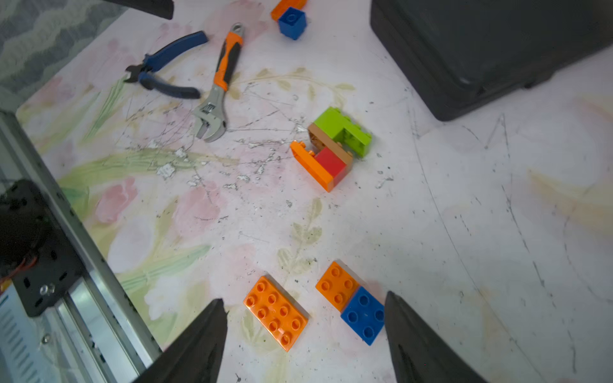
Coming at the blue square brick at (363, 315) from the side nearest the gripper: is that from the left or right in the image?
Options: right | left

left

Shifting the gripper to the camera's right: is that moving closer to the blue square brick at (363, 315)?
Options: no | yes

yes

